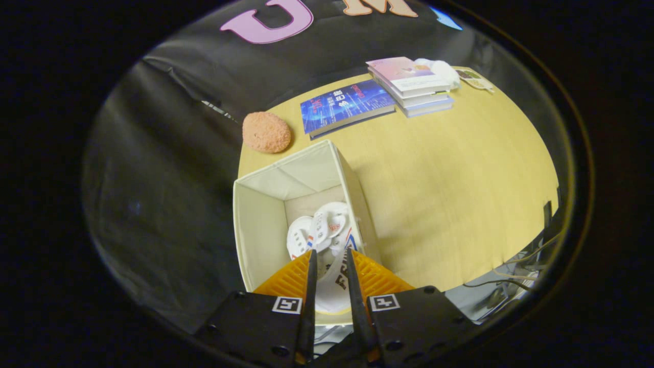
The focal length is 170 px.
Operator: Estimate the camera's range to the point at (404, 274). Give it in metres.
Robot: 0.268
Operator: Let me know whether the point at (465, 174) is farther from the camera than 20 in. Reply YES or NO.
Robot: NO
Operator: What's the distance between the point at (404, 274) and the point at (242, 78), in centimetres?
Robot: 94.7
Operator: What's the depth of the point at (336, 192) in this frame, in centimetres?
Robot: 37.9
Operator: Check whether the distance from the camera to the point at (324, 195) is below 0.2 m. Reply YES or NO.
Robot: NO
